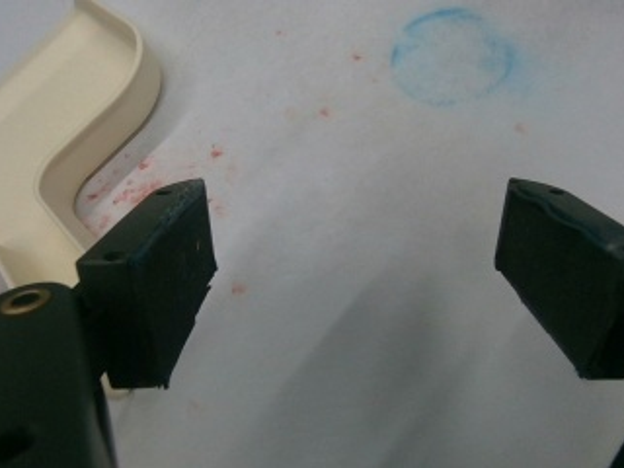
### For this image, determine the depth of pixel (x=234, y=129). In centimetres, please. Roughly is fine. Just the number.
17

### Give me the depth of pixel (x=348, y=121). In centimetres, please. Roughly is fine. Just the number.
16

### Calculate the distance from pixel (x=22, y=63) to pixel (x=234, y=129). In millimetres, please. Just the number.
139

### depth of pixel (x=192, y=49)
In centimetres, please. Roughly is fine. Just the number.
20

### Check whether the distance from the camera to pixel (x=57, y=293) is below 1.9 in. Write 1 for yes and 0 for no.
0

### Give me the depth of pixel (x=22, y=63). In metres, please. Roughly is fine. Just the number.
0.23

